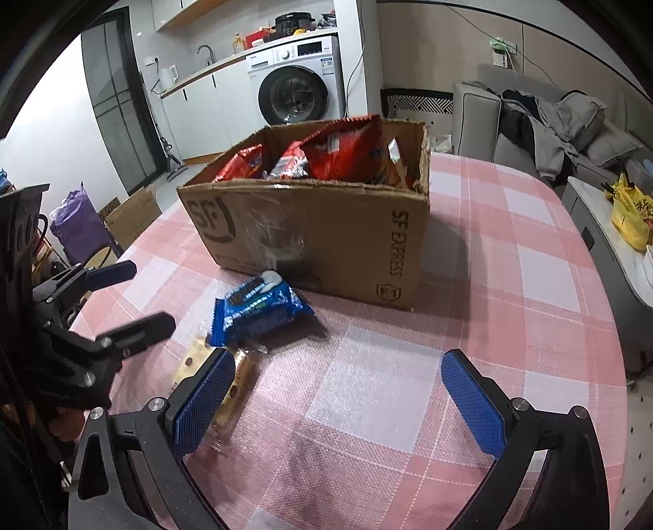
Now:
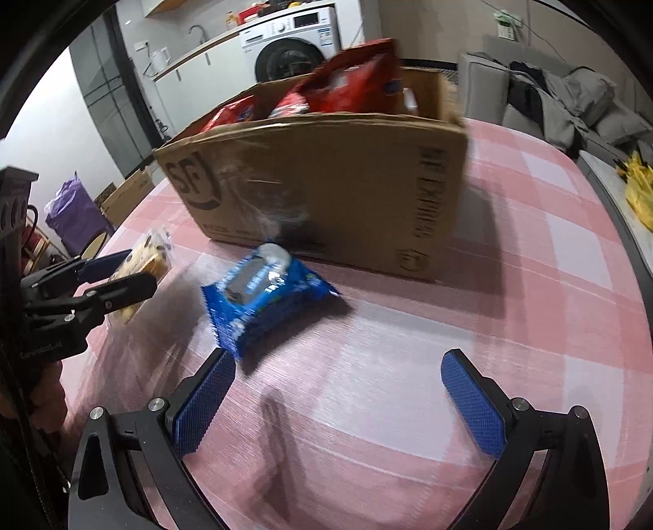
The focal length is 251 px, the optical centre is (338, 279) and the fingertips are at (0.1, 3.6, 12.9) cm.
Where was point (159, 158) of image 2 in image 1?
[181, 194]
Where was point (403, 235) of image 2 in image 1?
[380, 272]
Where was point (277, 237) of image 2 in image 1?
[280, 270]
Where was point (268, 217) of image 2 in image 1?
[273, 253]
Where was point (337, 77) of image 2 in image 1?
[332, 139]
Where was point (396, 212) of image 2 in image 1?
[375, 256]
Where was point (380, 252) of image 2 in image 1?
[363, 285]
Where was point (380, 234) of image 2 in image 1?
[363, 272]
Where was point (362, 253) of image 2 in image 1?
[349, 286]
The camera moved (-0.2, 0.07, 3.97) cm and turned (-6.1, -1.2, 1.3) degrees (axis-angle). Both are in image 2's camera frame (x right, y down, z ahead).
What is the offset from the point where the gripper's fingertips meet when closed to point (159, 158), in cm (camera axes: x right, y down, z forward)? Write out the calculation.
Match in image 1: (181, 194)
Lens distortion: too large to triangulate
Estimated depth ≈ 13.9 cm
Right of the camera ≈ -13.8 cm
Down from the camera ≈ -9.4 cm
Offset = (right, down, depth) - fingertips = (-13.8, -9.4, 13.9) - (0.1, 3.6, 12.9) = (-13.9, -13.0, 1.0) cm
Between the fingers? no
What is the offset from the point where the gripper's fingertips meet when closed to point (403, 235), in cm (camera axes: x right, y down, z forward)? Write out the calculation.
Match in image 1: (380, 272)
Lens distortion: small
Corrected for the turn = (380, 272) rotated by (6.1, 1.2, -1.3) degrees = (385, 244)
Disparity in x = 385 - 403 = -18 px
Pixels from centre = 385 - 338 = 47 px
Depth = (focal length · move right - pixels from centre · move ahead) / disparity = (251 · (-0.2) - 47 · 3.97) / (-18) = (-50.2 - 186.59) / (-18) = -236.79 / (-18) = 13.2 cm
Right of the camera ≈ 3.5 cm
Down from the camera ≈ -2.5 cm
Offset = (right, down, depth) - fingertips = (3.5, -2.5, 13.2) - (0.1, 3.6, 12.9) = (3.4, -6.1, 0.3) cm
Between the fingers? no
